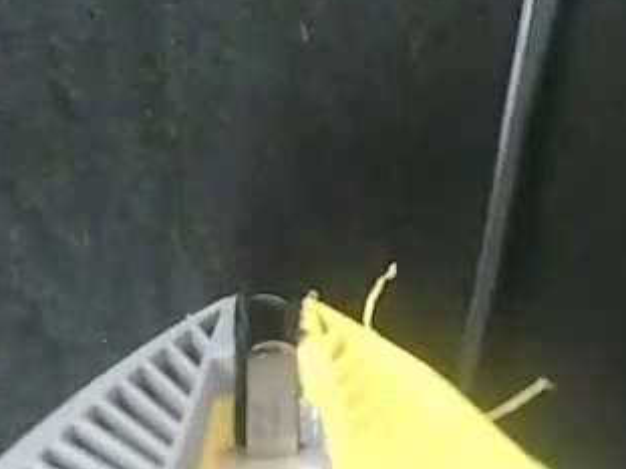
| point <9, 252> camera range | 12.7 cm |
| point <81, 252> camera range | 12.6 cm |
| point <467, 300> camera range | 12.4 cm |
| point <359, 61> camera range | 11.5 cm |
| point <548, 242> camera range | 11.9 cm |
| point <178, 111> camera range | 11.8 cm |
